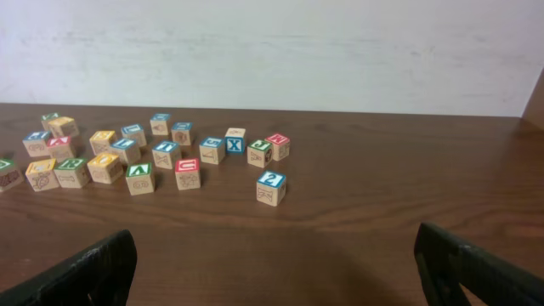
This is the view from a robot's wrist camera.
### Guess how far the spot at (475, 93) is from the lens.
The camera is 0.597 metres from the spot at (475, 93).

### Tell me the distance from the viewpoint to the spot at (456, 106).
I'd say 0.613 metres.

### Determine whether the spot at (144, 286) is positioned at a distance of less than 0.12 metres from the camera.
No.

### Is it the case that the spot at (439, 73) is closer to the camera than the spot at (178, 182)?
No.

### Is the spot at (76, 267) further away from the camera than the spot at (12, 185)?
No.

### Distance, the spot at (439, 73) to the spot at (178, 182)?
About 0.562 metres.

